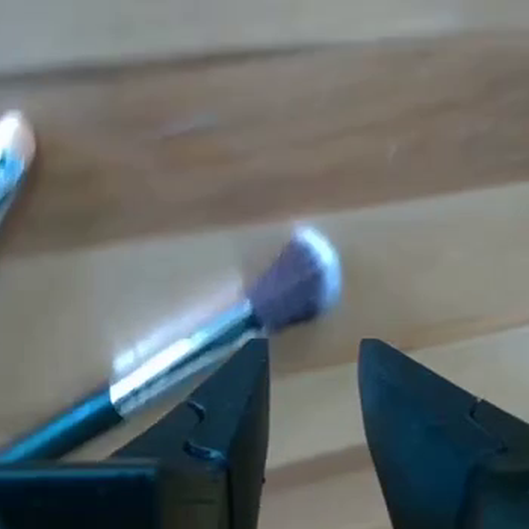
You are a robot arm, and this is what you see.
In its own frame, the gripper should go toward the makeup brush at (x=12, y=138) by 2.8 inches to the left and 1.8 inches up.
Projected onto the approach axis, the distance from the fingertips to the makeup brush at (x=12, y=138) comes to 0.8 inches.
